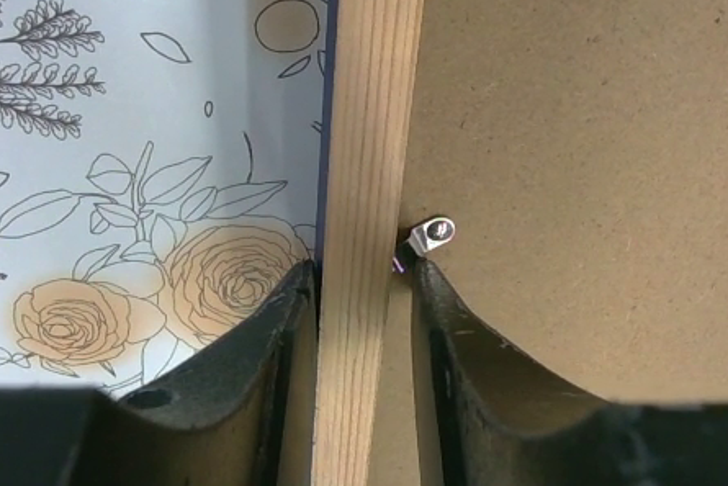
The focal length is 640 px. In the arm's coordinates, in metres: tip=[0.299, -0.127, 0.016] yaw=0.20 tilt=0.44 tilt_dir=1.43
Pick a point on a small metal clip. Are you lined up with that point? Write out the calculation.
Small metal clip: at (431, 234)
Spot straight below the gripper: (364, 281)
Offset right in the picture ≈ 0.017 m
Offset up in the picture ≈ 0.009 m
Picture right, in the arm's axes = (cos(yaw), sin(yaw)) = (cos(0.20), sin(0.20)) = (0.980, 0.199)
Picture up, in the arm's axes = (-sin(yaw), cos(yaw)) = (-0.199, 0.980)
Move = offset right × picture right + offset up × picture up = 0.017 × (0.980, 0.199) + 0.009 × (-0.199, 0.980) = (0.015, 0.012) m
Target = tip + move = (0.299, -0.127) + (0.015, 0.012) = (0.314, -0.115) m
Distance to move = √(0.015² + 0.012²) = 0.019 m
Lined up (within 0.02 m)? 0.019 < 0.02, so yes
